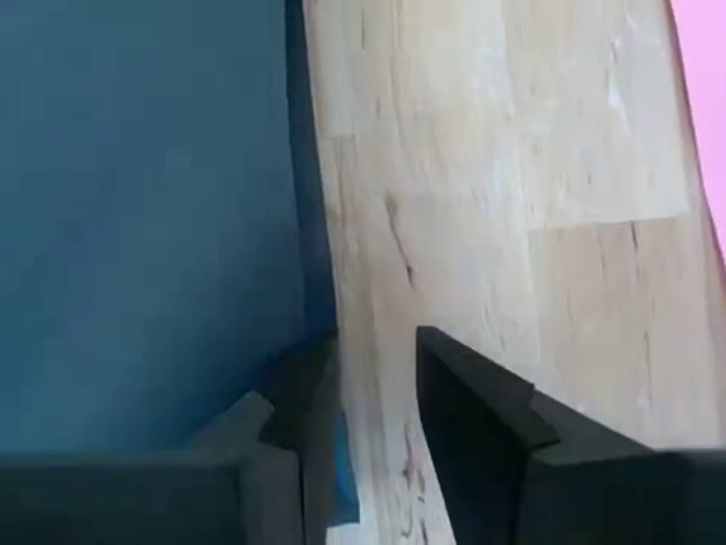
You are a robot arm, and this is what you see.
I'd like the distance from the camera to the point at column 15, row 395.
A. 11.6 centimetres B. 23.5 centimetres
A.
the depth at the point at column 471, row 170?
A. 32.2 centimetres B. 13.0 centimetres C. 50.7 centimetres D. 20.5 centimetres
B.
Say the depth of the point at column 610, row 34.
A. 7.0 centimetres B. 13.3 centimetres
B.
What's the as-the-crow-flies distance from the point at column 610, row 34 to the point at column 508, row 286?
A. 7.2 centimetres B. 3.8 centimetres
A.
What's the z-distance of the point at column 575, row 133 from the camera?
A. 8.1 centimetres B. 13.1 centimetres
B.
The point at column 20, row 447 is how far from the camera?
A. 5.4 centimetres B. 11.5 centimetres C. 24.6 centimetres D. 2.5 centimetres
B.
